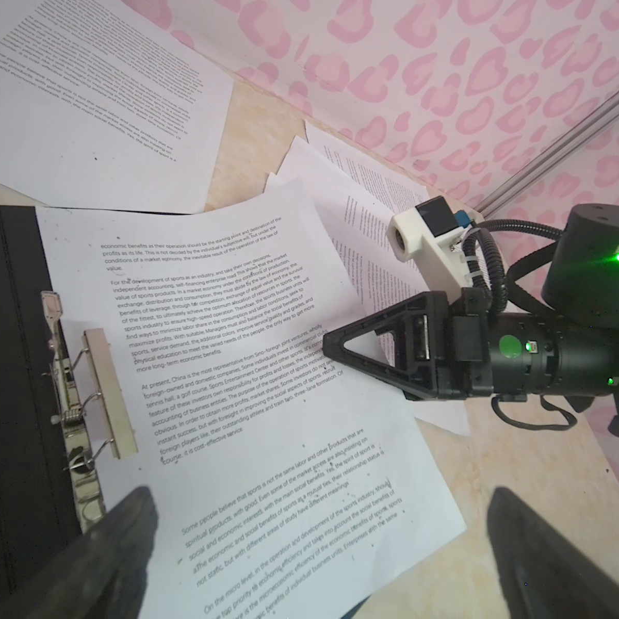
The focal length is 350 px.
Question: what's the side-to-side gap from the fingers to the sheet seen at (54, 95)
A) 20.7cm left
B) 20.7cm right
Answer: A

Question: Report the distance the sheet seen at (54, 95) lies ahead of the fingertips along the gripper's heading.
A) 3.4cm
B) 13.1cm
C) 6.6cm
D) 26.0cm
Answer: D

Question: What vertical jog, in the tool frame, puts the fingertips in line with the sheet seen at (54, 95)?
A) 10.6cm up
B) 10.6cm down
Answer: A

